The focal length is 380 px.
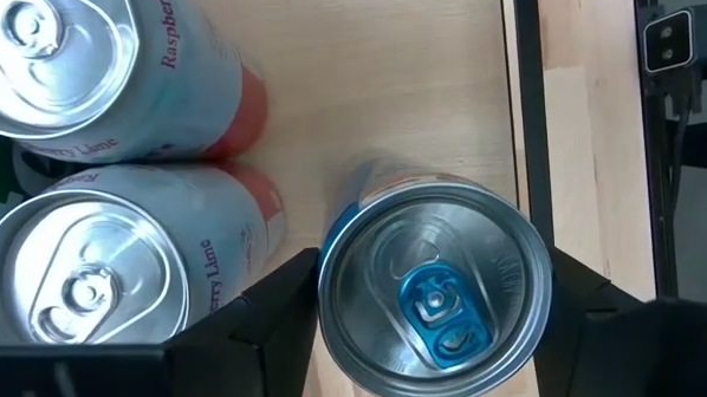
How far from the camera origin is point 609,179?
0.366 meters

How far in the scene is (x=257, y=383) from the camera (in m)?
0.060

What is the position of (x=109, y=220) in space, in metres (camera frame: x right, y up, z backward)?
(-0.061, -0.006, -0.096)

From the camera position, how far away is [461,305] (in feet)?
0.281

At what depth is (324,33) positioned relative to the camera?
0.208 m

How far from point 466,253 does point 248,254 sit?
0.078m

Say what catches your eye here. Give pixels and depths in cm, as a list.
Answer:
- silver raspberry-lime cans (90, 284): 9.6 cm
- pale wooden shelf (380, 90): 21.2 cm

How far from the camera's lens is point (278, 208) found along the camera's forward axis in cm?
20.2

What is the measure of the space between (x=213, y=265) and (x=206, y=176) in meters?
0.037

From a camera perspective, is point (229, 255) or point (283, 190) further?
point (283, 190)

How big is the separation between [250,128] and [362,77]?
6.8cm

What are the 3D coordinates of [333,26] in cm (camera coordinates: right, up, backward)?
(-1.1, 9.4, -20.8)

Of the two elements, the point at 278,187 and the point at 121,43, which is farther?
the point at 278,187

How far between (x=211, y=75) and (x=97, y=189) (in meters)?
0.051

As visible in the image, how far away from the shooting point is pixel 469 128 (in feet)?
0.707

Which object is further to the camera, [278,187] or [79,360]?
[278,187]

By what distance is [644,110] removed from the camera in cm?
36.0

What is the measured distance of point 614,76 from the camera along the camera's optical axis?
1.168ft
